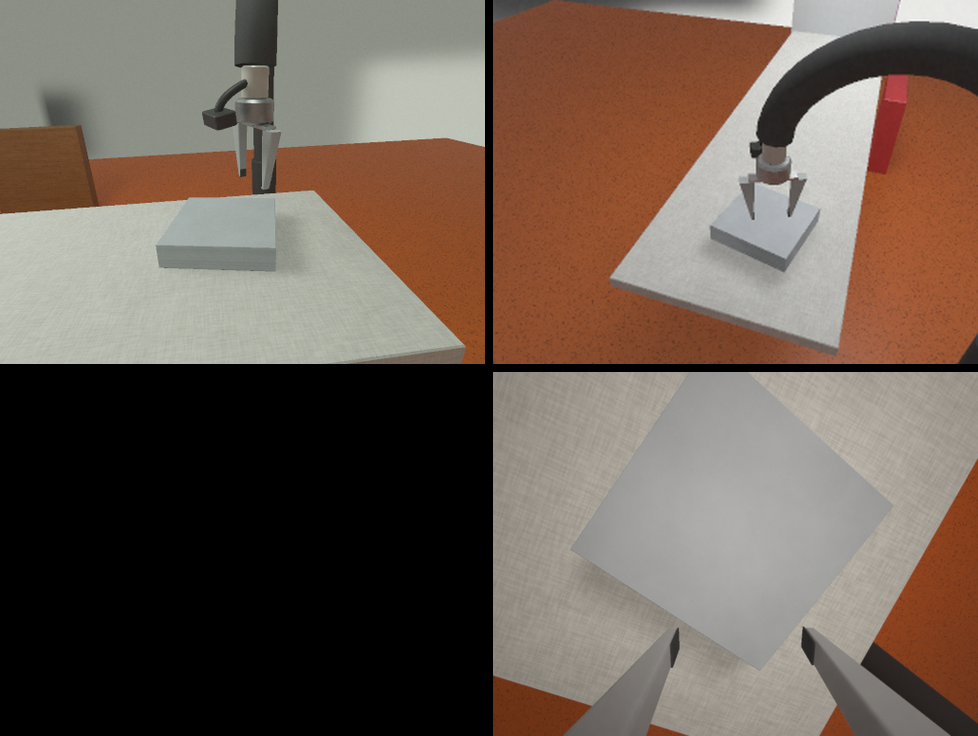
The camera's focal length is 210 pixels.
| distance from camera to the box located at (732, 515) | 17.5 cm. |
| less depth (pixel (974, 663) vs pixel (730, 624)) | Pixel (730, 624). |
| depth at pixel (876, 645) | 55.2 cm. |
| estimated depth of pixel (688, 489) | 16.9 cm. |
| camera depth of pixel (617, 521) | 16.9 cm. |
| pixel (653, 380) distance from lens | 19.6 cm. |
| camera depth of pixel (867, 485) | 18.0 cm. |
